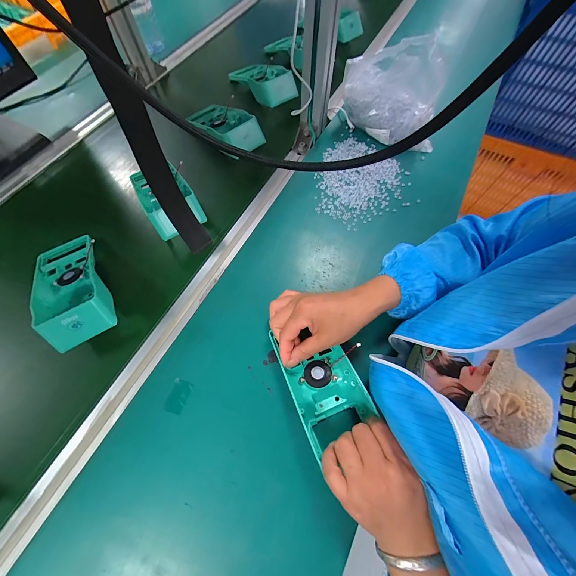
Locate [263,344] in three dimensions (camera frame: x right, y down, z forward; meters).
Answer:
(-0.035, 0.079, 0.366)

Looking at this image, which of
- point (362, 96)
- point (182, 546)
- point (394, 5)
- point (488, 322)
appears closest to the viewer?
point (488, 322)

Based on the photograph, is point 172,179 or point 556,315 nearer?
point 556,315

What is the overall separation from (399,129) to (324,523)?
629 millimetres

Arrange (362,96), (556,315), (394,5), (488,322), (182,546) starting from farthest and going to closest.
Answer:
1. (394,5)
2. (362,96)
3. (182,546)
4. (488,322)
5. (556,315)

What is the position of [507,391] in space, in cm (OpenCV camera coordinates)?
(17.2, 8.2, 20.7)

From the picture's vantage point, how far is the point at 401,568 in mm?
232

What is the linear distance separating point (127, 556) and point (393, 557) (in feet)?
0.88

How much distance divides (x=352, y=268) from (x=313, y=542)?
34.6cm

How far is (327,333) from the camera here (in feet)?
1.01

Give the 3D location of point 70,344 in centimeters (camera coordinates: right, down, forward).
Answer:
(-28.2, 7.4, 34.2)

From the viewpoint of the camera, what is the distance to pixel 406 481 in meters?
0.23

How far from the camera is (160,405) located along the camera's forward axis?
334 mm

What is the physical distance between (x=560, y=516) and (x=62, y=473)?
0.45 meters

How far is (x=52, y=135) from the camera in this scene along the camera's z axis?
552 millimetres

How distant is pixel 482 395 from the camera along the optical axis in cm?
21.7

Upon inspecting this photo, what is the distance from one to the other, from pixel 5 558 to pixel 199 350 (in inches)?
10.82

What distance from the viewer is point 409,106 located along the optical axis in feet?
1.63

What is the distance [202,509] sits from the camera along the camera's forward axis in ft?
0.96

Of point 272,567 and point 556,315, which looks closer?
point 556,315

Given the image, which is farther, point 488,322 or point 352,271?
point 352,271

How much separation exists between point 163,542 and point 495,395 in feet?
1.17

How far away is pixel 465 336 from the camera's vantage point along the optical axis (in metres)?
0.24
